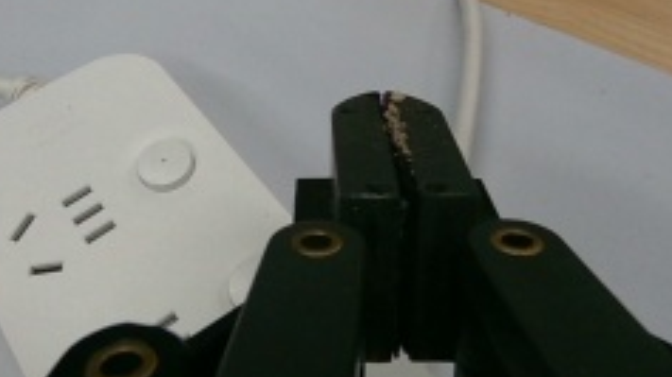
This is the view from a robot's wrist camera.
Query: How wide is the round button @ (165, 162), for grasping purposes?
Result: 1.5cm
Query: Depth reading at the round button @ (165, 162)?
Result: 15.7cm
